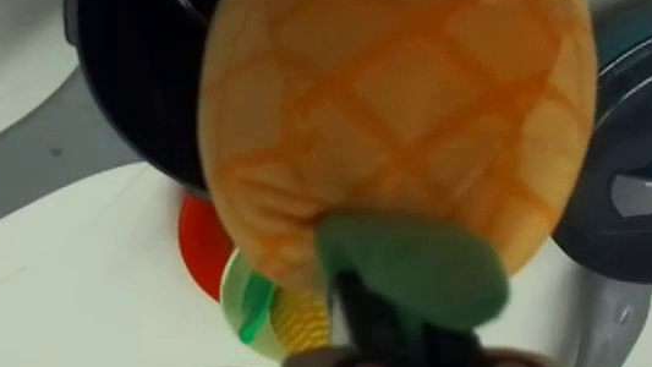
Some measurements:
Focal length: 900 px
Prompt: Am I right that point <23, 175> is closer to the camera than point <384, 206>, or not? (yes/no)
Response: no

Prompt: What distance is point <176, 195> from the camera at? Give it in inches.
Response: approx. 14.1 inches

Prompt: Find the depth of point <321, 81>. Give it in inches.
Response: approx. 6.4 inches

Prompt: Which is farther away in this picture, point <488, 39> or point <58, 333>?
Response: point <58, 333>

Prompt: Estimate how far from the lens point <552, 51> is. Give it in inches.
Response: approx. 6.6 inches

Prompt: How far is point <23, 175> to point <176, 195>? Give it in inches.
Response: approx. 3.7 inches

